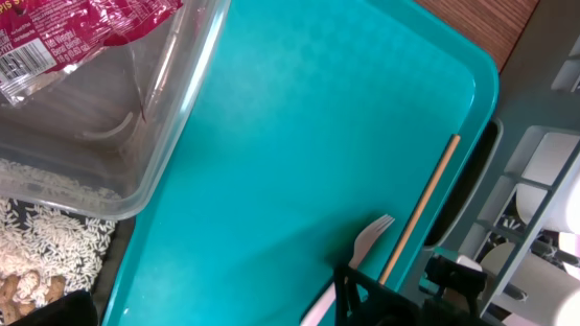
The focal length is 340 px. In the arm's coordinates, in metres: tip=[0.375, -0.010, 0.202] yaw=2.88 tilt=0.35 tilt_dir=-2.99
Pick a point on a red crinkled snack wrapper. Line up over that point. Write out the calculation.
Red crinkled snack wrapper: pixel (17, 38)
Going straight down, the gripper lands at: (178, 154)
Error right in the image ≈ -0.093 m
Error up in the image ≈ 0.083 m
Image right, in the arm's axes = (cos(yaw), sin(yaw)) = (cos(2.88), sin(2.88)) = (-0.966, 0.259)
Image up, in the arm's axes = (-sin(yaw), cos(yaw)) = (-0.259, -0.966)
Move = error right × image right + error up × image up = -0.093 × (-0.966, 0.259) + 0.083 × (-0.259, -0.966) = (0.068, -0.104) m
Target = tip + move = (0.375, -0.010) + (0.068, -0.104) = (0.443, -0.114) m
Distance to move = √(0.068² + (-0.104)²) = 0.124 m
Lined up before moving (within 0.02 m)? 0.124 ≥ 0.02, so no
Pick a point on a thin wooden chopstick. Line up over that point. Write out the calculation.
Thin wooden chopstick: pixel (453, 142)
Going straight down, the gripper lands at: (178, 154)
Error right in the image ≈ 0.288 m
Error up in the image ≈ -0.002 m
Image right, in the arm's axes = (cos(yaw), sin(yaw)) = (cos(2.88), sin(2.88)) = (-0.966, 0.259)
Image up, in the arm's axes = (-sin(yaw), cos(yaw)) = (-0.259, -0.966)
Move = error right × image right + error up × image up = 0.288 × (-0.966, 0.259) + (-0.002) × (-0.259, -0.966) = (-0.278, 0.077) m
Target = tip + move = (0.375, -0.010) + (-0.278, 0.077) = (0.097, 0.067) m
Distance to move = √((-0.278)² + 0.077²) = 0.288 m
Lined up before moving (within 0.02 m)? 0.288 ≥ 0.02, so no
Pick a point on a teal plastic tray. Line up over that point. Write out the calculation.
Teal plastic tray: pixel (346, 85)
Going straight down, the gripper lands at: (178, 154)
Error right in the image ≈ 0.153 m
Error up in the image ≈ 0.056 m
Image right, in the arm's axes = (cos(yaw), sin(yaw)) = (cos(2.88), sin(2.88)) = (-0.966, 0.259)
Image up, in the arm's axes = (-sin(yaw), cos(yaw)) = (-0.259, -0.966)
Move = error right × image right + error up × image up = 0.153 × (-0.966, 0.259) + 0.056 × (-0.259, -0.966) = (-0.162, -0.014) m
Target = tip + move = (0.375, -0.010) + (-0.162, -0.014) = (0.213, -0.024) m
Distance to move = √((-0.162)² + (-0.014)²) = 0.163 m
Lined up before moving (within 0.02 m)? 0.163 ≥ 0.02, so no
